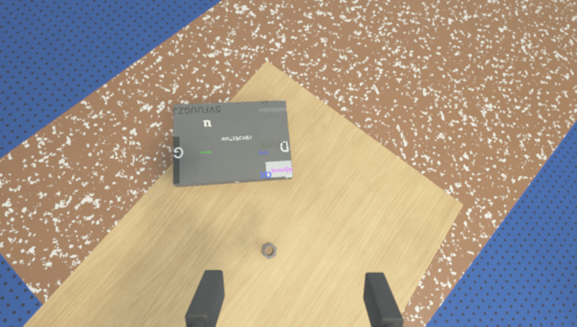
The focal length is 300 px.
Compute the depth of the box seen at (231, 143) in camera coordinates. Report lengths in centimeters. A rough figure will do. approx. 43 cm
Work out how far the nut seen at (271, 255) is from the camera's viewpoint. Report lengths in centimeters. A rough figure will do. approx. 41 cm
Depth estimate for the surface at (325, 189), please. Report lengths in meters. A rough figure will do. approx. 0.45 m
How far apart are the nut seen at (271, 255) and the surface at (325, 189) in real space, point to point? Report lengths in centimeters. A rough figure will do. approx. 12 cm
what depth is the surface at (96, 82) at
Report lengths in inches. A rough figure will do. approx. 54 in
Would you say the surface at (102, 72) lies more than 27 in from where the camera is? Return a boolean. true
